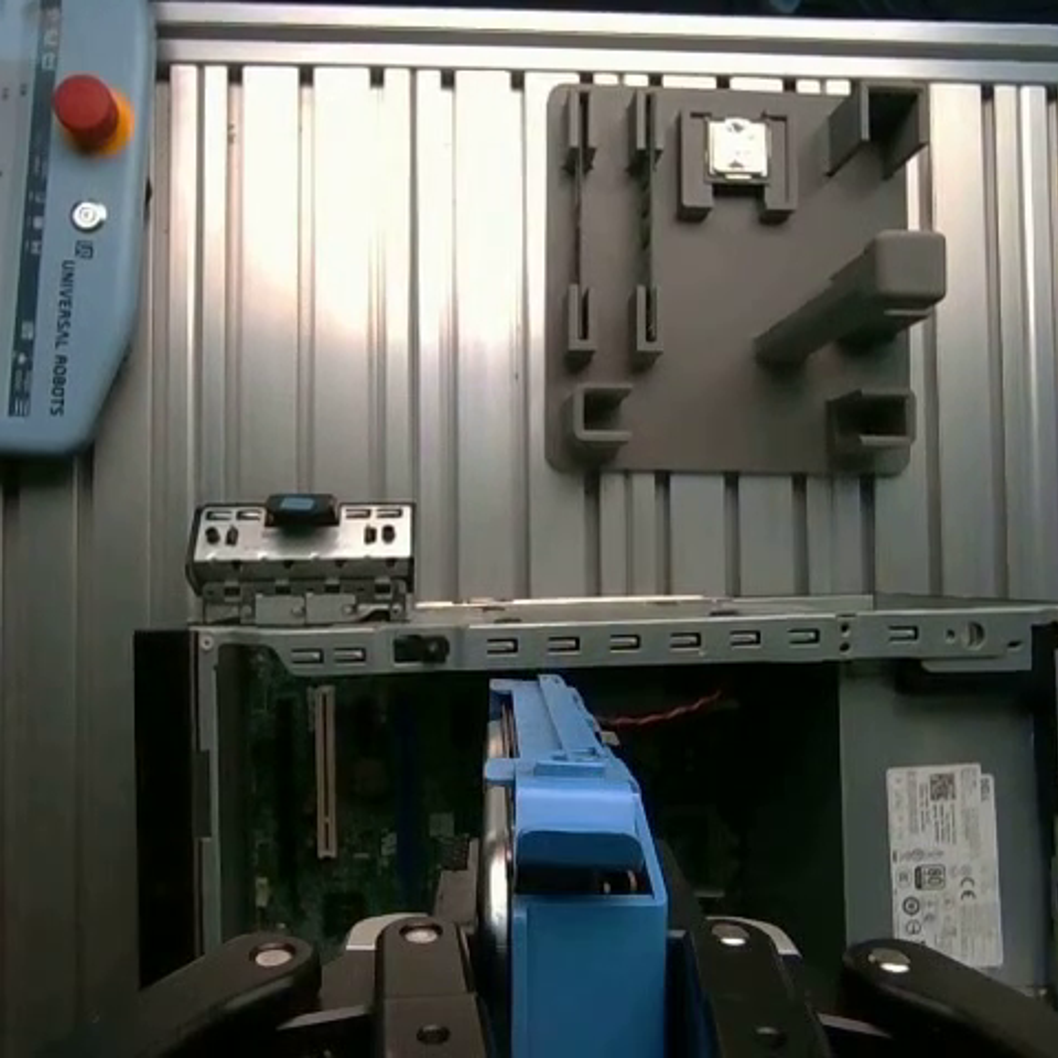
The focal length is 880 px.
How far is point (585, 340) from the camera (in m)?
0.47
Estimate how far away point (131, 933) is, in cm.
46.7
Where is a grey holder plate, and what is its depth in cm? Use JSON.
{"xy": [735, 303], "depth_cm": 48.8}
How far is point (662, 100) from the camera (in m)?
0.49
